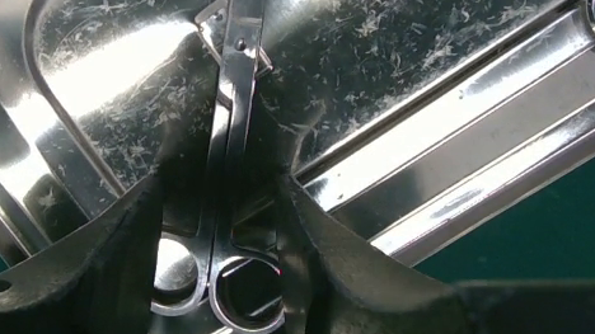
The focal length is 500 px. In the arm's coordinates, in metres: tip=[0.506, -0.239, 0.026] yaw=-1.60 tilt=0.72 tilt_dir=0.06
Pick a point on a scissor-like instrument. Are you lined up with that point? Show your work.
Scissor-like instrument: pixel (218, 258)
Spot straight below the gripper: (219, 179)
Gap right in the image ~ 0.000 m
Gap up in the image ~ -0.025 m
Image right, in the arm's axes = (cos(yaw), sin(yaw)) = (cos(-1.60), sin(-1.60)) = (-0.029, -1.000)
Image up, in the arm's axes = (-sin(yaw), cos(yaw)) = (1.000, -0.029)
Move = gap right * image right + gap up * image up = 0.000 * (-0.029, -1.000) + (-0.025) * (1.000, -0.029) = (-0.025, 0.001) m
New position = tip + move = (0.506, -0.239) + (-0.025, 0.001) = (0.481, -0.238) m
Distance to move = sqrt((-0.025)**2 + 0.001**2) = 0.025 m
Lined up (within 0.02 m)? 0.025 >= 0.02, so no
